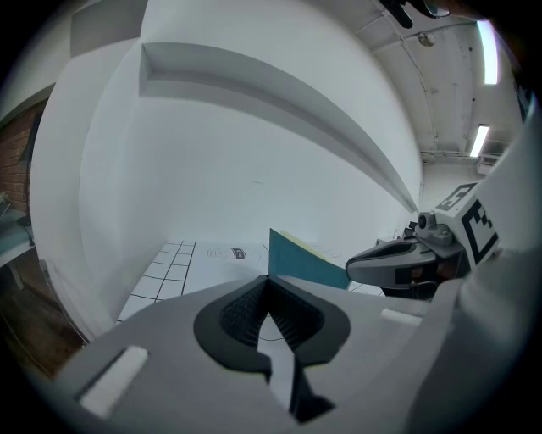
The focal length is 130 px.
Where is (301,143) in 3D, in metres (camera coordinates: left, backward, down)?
(-0.158, -0.578, -0.356)

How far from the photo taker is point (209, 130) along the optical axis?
40.9 cm

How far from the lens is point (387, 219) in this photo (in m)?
1.301

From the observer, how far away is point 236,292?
0.072 metres

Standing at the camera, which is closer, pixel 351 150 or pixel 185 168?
pixel 185 168

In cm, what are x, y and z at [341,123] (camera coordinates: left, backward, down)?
(-40.0, -56.2, -50.9)

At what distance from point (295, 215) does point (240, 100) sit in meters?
0.594

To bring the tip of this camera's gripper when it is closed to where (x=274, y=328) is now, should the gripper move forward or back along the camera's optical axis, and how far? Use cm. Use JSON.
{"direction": "forward", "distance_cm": 7.7}

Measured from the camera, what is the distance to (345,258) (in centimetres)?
57.5

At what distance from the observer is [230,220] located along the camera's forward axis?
0.522 metres

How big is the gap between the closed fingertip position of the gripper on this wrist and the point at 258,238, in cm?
49.0

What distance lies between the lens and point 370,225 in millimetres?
1072

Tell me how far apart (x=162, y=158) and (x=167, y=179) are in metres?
0.079

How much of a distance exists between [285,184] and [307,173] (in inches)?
5.76

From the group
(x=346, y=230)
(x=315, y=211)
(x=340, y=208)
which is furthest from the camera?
(x=346, y=230)

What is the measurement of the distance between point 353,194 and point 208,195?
93.4 centimetres

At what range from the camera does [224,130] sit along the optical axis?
43.2cm

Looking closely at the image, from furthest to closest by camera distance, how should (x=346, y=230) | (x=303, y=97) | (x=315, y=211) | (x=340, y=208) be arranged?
(x=346, y=230) → (x=340, y=208) → (x=315, y=211) → (x=303, y=97)

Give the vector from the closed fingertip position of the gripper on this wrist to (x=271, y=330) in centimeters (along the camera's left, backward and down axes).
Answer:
(0.4, -7.2, 15.2)

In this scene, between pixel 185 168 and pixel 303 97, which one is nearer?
pixel 185 168

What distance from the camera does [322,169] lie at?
0.665 meters

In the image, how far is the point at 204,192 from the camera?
1.498ft

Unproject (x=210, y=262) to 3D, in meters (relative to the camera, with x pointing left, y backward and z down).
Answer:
(0.184, -0.367, 0.148)

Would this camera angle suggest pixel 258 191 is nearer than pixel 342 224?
Yes

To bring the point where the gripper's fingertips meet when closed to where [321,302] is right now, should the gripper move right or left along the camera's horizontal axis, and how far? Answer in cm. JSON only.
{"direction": "right", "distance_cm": 2.0}

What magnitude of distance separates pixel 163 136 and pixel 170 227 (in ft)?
1.133

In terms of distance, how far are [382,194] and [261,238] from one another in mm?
1363
